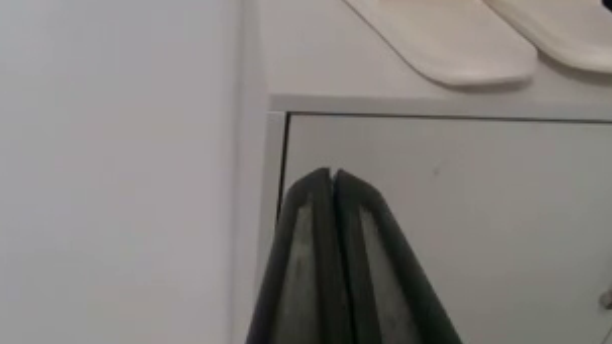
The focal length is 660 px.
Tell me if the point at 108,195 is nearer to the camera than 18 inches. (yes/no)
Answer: no
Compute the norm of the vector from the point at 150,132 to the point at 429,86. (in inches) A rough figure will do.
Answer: 15 inches
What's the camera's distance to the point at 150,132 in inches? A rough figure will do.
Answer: 26 inches
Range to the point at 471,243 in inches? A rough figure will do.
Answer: 16 inches
